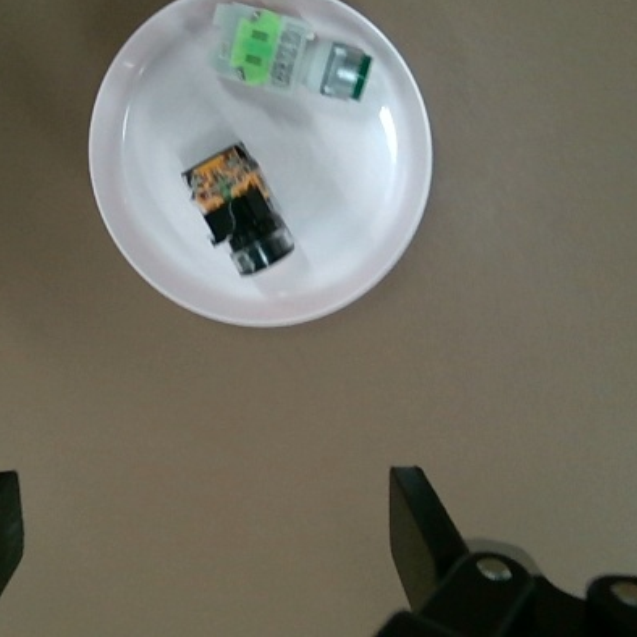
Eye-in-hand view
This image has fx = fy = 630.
closest to end effector among the plate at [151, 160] and the orange switch	the orange switch
